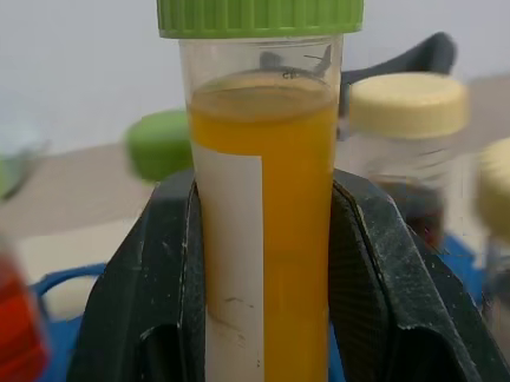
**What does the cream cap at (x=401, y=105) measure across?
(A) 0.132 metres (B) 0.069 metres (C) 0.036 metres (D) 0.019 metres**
(C) 0.036 metres

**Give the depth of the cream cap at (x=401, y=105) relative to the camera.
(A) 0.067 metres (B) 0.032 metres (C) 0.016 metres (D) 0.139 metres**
(D) 0.139 metres

